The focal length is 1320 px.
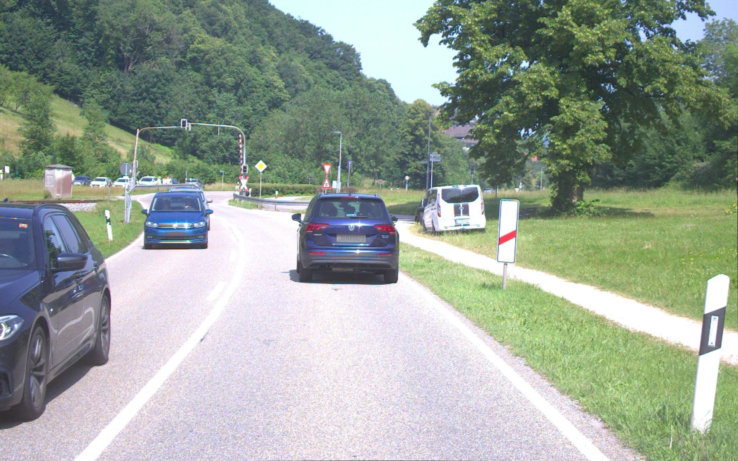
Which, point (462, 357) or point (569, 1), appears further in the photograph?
point (569, 1)

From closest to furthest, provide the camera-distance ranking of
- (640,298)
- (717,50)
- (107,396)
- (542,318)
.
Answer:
(107,396) → (542,318) → (640,298) → (717,50)

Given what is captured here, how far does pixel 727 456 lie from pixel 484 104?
55817 millimetres

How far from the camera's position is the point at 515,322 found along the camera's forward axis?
16.3 meters

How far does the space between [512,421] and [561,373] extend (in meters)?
2.45

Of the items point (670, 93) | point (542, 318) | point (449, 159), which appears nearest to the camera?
point (542, 318)

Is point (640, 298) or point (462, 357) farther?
point (640, 298)

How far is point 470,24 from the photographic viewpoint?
65.3m

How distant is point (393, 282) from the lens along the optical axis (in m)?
24.5

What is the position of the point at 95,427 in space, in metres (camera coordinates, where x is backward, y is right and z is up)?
(-8.98, -1.85, -1.36)

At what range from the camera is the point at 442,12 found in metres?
64.3

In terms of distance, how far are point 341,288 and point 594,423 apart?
1353 centimetres

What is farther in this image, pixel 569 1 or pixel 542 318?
pixel 569 1

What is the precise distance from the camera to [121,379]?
11348 mm

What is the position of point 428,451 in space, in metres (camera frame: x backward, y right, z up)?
(-8.05, 0.38, -1.37)

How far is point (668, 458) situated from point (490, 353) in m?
5.61

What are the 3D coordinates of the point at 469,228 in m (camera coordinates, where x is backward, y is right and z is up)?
(-49.43, 3.88, -0.10)

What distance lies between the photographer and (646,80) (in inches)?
2359

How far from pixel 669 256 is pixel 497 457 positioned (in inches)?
917

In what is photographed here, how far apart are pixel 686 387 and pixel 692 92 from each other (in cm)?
5171

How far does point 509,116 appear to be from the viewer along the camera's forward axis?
61.6m

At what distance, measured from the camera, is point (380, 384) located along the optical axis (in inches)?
438

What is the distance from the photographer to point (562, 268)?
29.7 m
